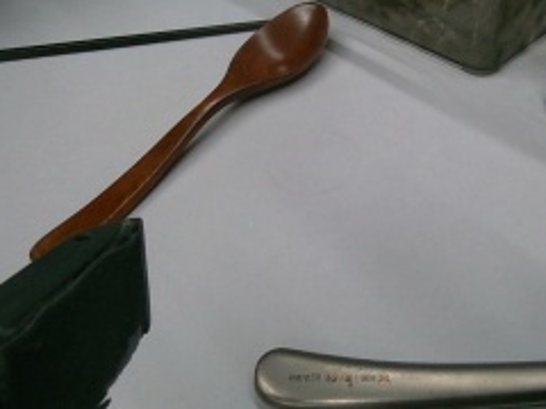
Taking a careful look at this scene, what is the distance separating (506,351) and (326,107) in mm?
136

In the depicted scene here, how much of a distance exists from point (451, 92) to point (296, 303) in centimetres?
12.9

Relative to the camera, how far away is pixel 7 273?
202mm

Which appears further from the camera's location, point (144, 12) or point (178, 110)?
point (144, 12)

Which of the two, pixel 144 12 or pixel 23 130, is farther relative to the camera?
pixel 144 12

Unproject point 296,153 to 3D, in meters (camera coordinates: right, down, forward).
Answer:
(0.011, -0.022, 0.217)

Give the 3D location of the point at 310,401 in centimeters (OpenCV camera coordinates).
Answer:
(1.1, 5.7, 14.2)

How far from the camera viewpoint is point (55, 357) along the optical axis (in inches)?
2.54

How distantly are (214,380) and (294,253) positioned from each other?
52 mm

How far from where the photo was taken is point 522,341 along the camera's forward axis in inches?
5.65

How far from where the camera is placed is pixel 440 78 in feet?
0.766

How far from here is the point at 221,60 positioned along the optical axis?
0.277 m

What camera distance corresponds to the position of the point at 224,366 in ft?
0.524

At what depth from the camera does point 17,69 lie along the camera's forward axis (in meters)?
0.308

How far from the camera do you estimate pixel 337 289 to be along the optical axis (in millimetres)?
169

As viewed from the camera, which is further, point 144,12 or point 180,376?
point 144,12

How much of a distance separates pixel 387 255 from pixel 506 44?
127mm

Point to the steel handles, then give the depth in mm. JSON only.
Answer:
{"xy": [444, 380], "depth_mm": 138}
